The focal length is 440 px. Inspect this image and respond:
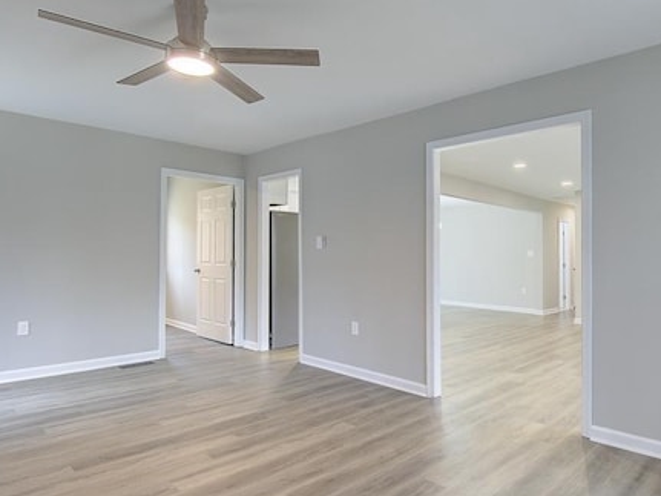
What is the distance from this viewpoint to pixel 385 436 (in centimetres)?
293

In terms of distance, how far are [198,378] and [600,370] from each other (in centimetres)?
348

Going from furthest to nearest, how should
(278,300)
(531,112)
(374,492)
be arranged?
(278,300)
(531,112)
(374,492)

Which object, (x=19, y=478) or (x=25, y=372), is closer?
(x=19, y=478)

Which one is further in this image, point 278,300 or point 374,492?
point 278,300

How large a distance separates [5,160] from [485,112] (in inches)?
170

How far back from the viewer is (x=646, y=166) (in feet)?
8.57

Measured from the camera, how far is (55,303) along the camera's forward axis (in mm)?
4546

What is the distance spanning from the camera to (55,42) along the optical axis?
2804 millimetres

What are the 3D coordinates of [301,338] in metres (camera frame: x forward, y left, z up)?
(5.06, 0.32, -1.03)

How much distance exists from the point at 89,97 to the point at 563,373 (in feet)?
16.6

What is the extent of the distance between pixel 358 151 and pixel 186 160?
2.24m

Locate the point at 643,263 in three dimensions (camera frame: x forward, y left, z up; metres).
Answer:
(2.62, -1.93, -0.10)

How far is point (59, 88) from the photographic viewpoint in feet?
11.9

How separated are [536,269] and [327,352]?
596cm

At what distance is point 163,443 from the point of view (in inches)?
115

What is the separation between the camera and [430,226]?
148 inches

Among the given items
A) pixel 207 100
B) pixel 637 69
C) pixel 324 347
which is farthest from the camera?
pixel 324 347

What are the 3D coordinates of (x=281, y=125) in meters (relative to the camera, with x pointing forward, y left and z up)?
(4.51, 0.48, 1.23)

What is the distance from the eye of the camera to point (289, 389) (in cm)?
402

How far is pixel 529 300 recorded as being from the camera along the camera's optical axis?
8.97 meters

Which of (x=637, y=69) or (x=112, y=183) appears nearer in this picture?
(x=637, y=69)

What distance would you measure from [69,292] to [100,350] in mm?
690
